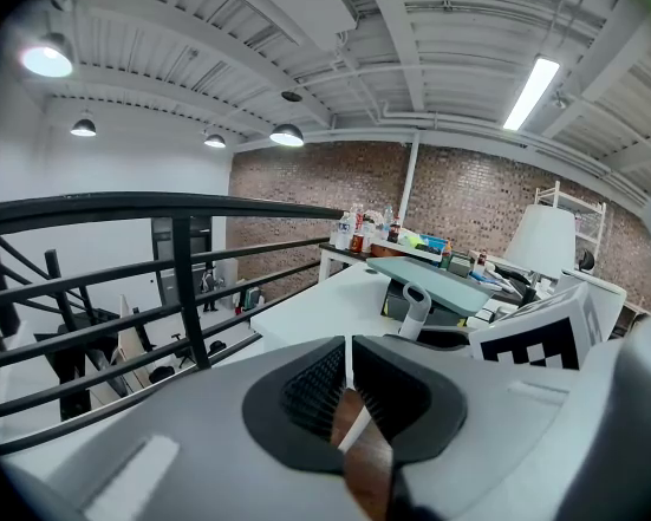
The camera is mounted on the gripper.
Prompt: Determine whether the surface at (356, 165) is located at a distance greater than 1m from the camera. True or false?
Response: true

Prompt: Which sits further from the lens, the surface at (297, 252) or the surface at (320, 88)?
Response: surface at (297, 252)

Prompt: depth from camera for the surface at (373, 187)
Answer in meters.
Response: 3.04

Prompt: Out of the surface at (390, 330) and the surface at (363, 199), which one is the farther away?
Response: surface at (363, 199)

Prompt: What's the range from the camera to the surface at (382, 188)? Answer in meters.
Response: 2.96

